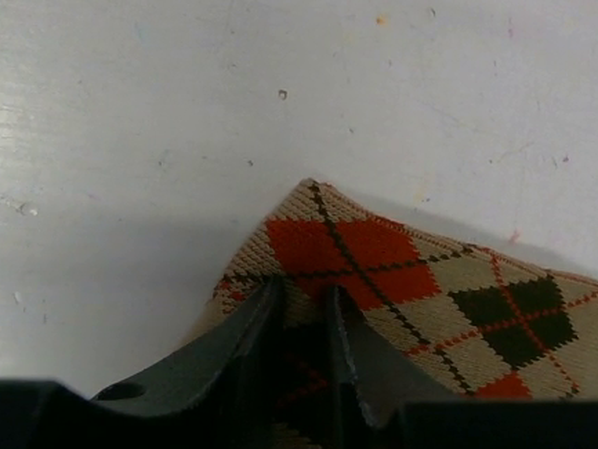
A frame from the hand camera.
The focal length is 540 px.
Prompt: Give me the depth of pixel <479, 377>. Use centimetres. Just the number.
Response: 17.6

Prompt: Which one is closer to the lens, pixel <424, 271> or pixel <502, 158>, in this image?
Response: pixel <424, 271>

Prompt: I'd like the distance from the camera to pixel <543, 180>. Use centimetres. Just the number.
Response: 20.6

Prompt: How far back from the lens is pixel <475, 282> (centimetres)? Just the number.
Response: 17.7

